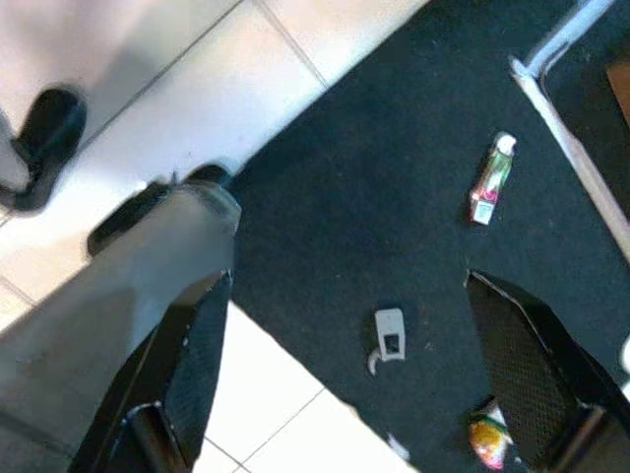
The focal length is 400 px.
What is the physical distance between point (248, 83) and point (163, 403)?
578mm

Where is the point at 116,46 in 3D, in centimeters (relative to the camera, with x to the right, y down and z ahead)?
(-27.4, -25.3, 55.7)

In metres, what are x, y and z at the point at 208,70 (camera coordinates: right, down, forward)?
(-0.154, -0.230, 0.580)

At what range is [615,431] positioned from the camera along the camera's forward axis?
0.07m

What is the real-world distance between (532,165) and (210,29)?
0.55m

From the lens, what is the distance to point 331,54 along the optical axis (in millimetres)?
591

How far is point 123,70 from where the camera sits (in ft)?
1.86

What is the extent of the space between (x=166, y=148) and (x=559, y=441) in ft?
1.97

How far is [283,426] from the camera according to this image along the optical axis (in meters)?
0.72

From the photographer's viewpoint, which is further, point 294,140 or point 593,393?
point 294,140

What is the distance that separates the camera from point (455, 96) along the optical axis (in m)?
0.62

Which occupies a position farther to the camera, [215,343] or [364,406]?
[364,406]

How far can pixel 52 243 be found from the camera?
0.60m

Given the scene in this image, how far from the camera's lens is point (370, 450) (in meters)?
0.76

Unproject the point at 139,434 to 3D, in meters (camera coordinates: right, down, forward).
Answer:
(-0.029, 0.034, 0.067)

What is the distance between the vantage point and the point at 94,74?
56.2 centimetres

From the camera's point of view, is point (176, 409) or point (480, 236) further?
point (480, 236)

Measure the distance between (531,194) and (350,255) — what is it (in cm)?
32.4

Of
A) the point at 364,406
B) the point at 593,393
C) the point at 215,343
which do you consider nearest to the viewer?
the point at 593,393

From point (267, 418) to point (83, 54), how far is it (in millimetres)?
641

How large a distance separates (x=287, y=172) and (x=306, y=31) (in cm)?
20.6

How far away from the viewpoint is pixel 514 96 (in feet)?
2.08

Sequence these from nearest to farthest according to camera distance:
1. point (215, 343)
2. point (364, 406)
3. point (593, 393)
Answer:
point (593, 393), point (215, 343), point (364, 406)
